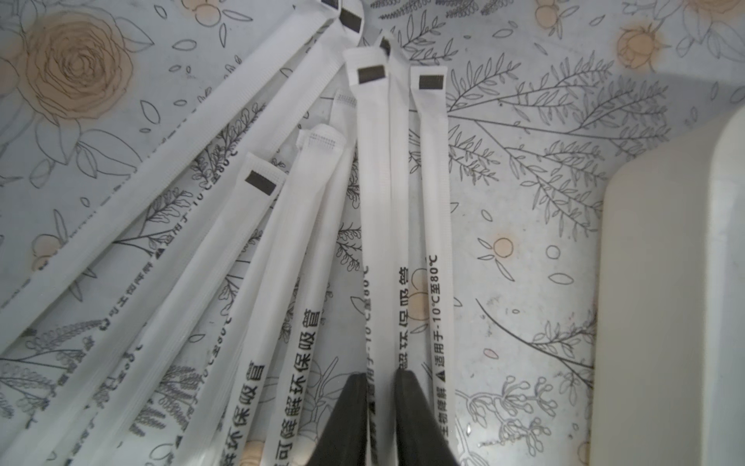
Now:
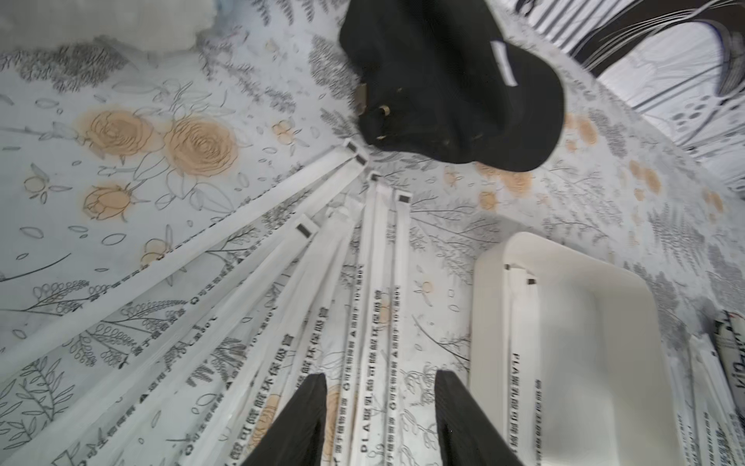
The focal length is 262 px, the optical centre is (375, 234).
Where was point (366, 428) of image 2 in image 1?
out of view
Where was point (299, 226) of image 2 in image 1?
[252, 176]
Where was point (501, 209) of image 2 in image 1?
[671, 60]
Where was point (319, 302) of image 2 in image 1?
[303, 301]
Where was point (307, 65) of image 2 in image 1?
out of view
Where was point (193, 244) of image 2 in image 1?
[94, 234]
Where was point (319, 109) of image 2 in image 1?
out of view
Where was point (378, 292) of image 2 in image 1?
[405, 272]
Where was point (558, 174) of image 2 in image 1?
out of view
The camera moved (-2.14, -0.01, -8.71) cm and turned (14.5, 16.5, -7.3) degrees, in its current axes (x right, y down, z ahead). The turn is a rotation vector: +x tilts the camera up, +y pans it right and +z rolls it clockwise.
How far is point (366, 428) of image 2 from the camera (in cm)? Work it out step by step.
Same point in image 1: out of view, so can't triangulate
Depth ≈ 16.0 cm
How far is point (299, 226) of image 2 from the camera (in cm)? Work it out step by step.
Same point in image 1: (252, 176)
Lens distortion: small
Corrected for the turn = (252, 176) rotated by (-14.5, -16.5, 7.3) degrees = (155, 216)
Disparity in x = 155 - 299 = -144 px
Pixels from centre = 155 - 375 = -220 px
Depth = (focal length · move right - pixels from centre · move ahead) / disparity = (262 · (-2.14) - (-220) · (-8.71)) / (-144) = (-560.68 - 1916.2) / (-144) = -2476.88 / (-144) = 17.2 cm
